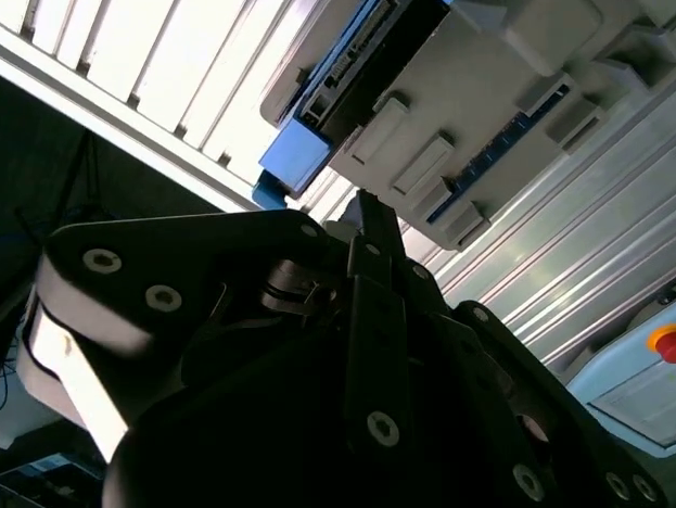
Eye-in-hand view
What's the camera's distance to the surface at (640,24)?
[a] 11.3 in [b] 7.5 in
[a]
Please tell me whether the surface at (279,27) or the surface at (539,418) is farther from the camera.
[a] the surface at (539,418) [b] the surface at (279,27)
[b]
From the camera's point of view, is the surface at (98,427) or the surface at (603,86) farther away?
[a] the surface at (98,427) [b] the surface at (603,86)
[b]
If I'm looking through this camera, how far away is the surface at (512,483)?
[a] 11.3 in [b] 5.5 in [c] 2.6 in [d] 1.3 in
[c]
I'd like the distance from the camera to the surface at (479,168).
[a] 19.5 in [b] 12.8 in [c] 29.7 in
[b]
